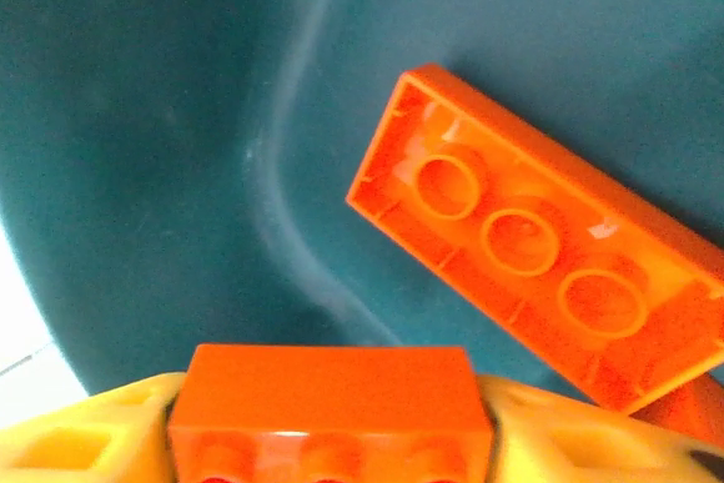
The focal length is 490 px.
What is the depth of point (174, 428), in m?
0.070
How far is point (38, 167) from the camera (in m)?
0.087
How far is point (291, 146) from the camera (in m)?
0.122
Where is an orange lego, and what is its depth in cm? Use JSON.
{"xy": [325, 398], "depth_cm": 7.3}
